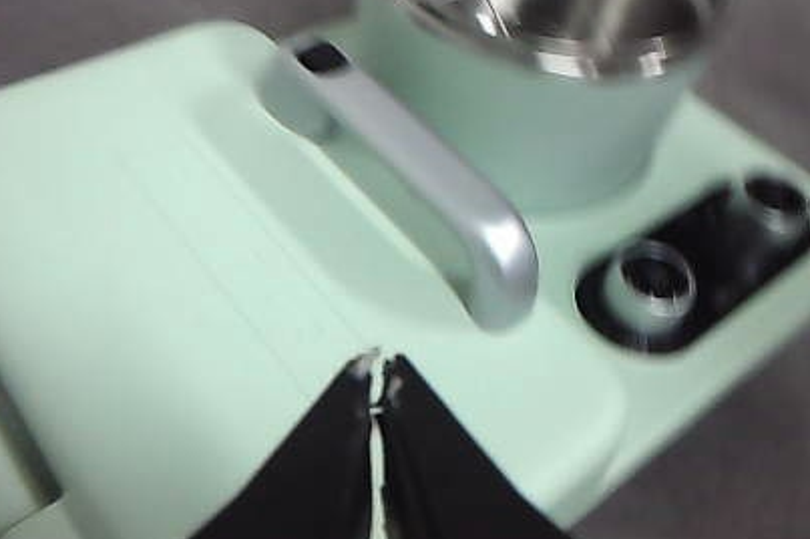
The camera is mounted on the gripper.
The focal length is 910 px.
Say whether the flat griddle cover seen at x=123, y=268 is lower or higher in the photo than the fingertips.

higher

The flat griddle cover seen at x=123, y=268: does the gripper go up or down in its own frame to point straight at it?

down

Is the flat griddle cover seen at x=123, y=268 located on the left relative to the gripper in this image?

yes

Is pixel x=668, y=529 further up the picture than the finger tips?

no

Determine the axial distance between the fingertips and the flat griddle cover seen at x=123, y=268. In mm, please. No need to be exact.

178 mm

